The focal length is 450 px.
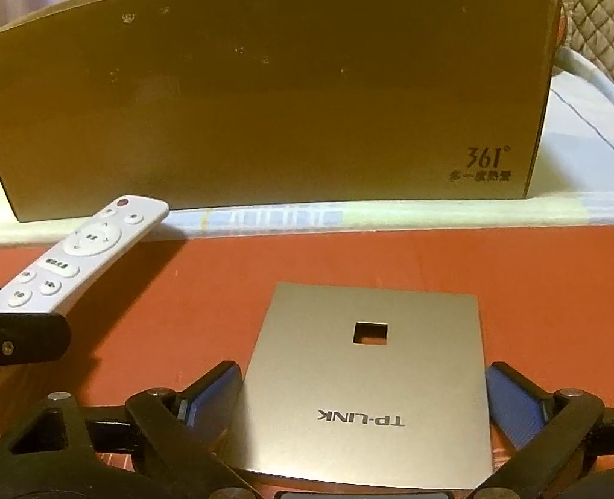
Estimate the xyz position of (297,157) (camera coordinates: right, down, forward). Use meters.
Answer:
(-0.005, -0.048, 0.231)

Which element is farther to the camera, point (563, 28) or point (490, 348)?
point (563, 28)

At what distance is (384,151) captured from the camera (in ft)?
0.75

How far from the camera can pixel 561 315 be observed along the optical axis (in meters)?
0.17

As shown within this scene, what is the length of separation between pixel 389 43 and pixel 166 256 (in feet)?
0.50

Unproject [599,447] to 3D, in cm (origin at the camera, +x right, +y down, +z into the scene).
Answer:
(6.1, 4.3, 7.4)

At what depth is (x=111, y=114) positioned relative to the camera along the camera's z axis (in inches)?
8.46

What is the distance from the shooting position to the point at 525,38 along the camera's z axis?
0.18 metres

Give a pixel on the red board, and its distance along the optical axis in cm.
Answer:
(575,278), 19.0 cm

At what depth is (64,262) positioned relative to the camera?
0.599 feet

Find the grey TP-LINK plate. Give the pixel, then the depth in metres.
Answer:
(370, 381), 0.132 metres

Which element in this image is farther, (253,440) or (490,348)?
(490,348)

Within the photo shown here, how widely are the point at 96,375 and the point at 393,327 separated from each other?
0.399ft

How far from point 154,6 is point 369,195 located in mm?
150

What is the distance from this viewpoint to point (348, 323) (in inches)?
5.98

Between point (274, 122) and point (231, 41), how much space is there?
4.7cm

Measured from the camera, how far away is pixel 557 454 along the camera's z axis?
0.06m

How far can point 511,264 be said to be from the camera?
7.95 inches

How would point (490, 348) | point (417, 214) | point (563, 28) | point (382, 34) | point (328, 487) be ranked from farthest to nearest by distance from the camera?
point (563, 28), point (417, 214), point (382, 34), point (490, 348), point (328, 487)
